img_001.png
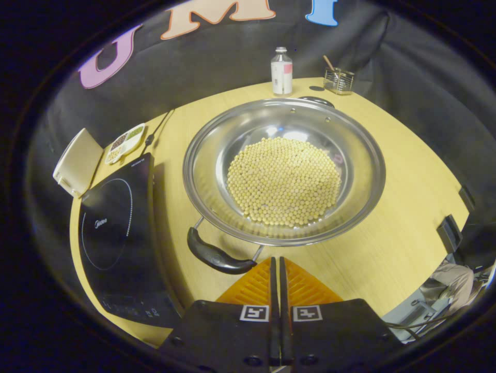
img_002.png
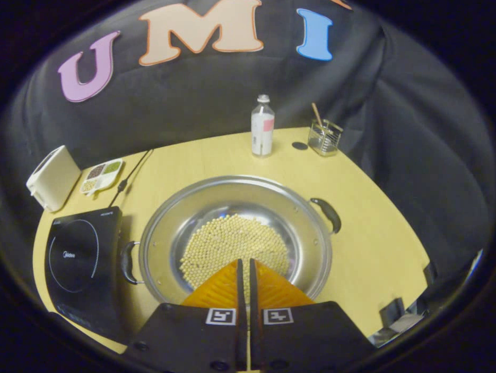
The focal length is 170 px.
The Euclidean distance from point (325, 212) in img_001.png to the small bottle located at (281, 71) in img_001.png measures 41.8 centimeters.
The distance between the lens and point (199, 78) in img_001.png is 43.0 centimeters.
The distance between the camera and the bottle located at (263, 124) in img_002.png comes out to 40.2 centimeters.
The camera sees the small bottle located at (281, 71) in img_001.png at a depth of 34.2 centimeters.
